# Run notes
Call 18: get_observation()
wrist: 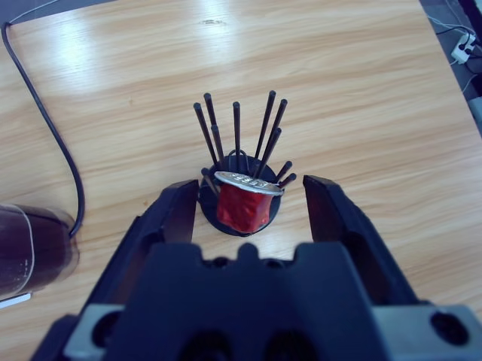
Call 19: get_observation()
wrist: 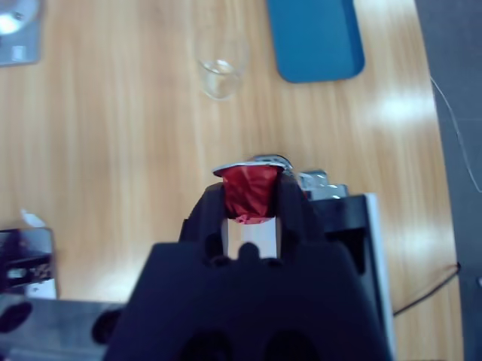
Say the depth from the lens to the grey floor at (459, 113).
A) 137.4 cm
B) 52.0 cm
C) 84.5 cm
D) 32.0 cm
A
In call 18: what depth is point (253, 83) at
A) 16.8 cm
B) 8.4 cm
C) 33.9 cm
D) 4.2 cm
C
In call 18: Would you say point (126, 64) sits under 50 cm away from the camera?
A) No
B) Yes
B
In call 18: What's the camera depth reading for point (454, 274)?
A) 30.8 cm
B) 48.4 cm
A
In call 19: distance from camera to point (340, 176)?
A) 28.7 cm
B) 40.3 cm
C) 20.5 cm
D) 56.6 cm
B
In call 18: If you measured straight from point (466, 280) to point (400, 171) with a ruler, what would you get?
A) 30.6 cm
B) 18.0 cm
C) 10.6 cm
B
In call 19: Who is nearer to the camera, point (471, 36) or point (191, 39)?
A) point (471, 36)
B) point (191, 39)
B
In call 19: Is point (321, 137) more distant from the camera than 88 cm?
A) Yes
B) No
B
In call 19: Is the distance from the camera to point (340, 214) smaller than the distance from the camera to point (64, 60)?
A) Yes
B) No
A
